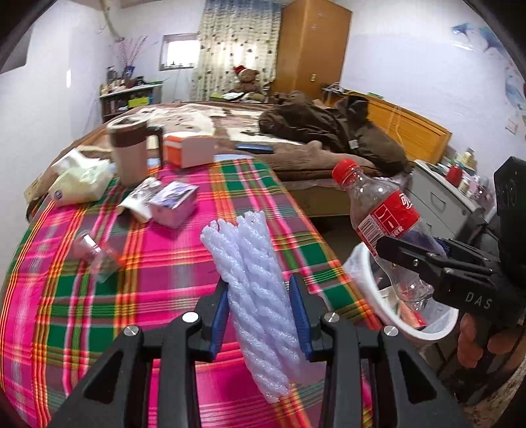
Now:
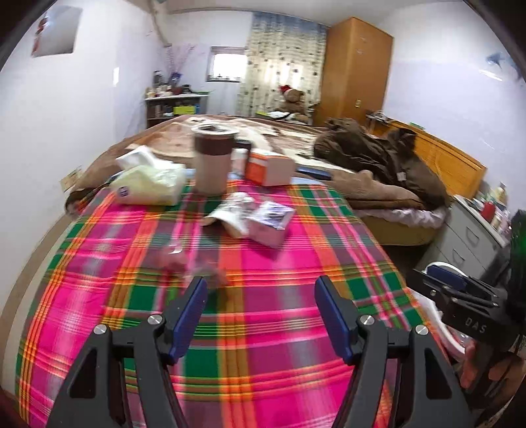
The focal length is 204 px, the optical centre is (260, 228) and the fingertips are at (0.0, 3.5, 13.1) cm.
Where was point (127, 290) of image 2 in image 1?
[56, 281]
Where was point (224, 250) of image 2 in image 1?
[131, 235]
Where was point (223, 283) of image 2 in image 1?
[120, 267]
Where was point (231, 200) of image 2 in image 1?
[139, 187]
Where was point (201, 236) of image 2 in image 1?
[114, 225]
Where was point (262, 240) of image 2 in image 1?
[163, 221]
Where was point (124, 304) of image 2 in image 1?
[53, 293]
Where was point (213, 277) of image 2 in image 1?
[112, 262]
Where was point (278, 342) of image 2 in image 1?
[165, 322]
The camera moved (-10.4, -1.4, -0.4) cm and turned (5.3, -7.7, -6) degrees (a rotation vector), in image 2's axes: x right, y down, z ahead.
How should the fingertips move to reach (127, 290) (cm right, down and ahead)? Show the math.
Same point in image 1: (56, 281)
Lens distortion: too large to triangulate
Estimated depth ≈ 19.5 cm
Right of the camera ≈ -15.7 cm
Down from the camera ≈ 7.4 cm
From the fingertips = (right, down, depth) − fingertips = (-15.7, 7.4, 19.5) − (0.0, 3.5, 13.1) = (-15.7, 3.9, 6.4) cm
Is that point where the fingertips would close? no
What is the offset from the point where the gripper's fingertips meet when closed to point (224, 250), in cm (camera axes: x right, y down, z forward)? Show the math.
Same point in image 1: (131, 235)
Lens distortion: too large to triangulate
Estimated depth ≈ 27.7 cm
Right of the camera = (x − centre x) × depth ÷ focal length = (224 − 260) × 27.7 ÷ 204 = -4.9 cm
Down from the camera = (y − centre y) × depth ÷ focal length = (250 − 228) × 27.7 ÷ 204 = 3.0 cm
From the fingertips = (right, down, depth) − fingertips = (-4.9, 3.0, 27.7) − (0.0, 3.5, 13.1) = (-4.9, -0.5, 14.6) cm
Is that point where the fingertips would close? no
